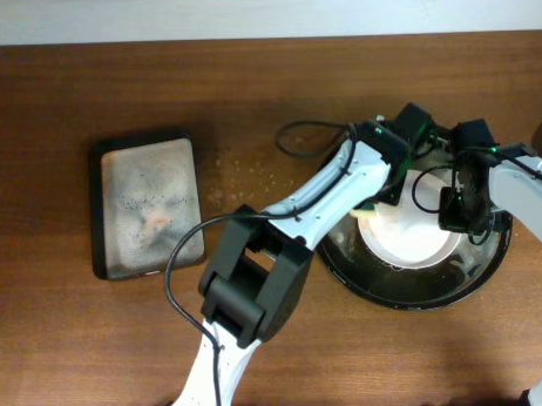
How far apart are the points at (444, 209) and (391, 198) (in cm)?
8.6
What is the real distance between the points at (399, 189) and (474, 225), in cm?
13.0
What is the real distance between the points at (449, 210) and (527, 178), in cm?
24.2
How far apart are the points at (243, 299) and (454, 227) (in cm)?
41.2
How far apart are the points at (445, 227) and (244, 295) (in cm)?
40.1
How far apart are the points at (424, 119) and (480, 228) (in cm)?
21.4
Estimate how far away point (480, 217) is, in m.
0.801
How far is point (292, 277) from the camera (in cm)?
51.2
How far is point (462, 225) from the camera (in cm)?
83.8
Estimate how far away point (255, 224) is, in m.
0.526
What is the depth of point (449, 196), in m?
0.856
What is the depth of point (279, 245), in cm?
54.7
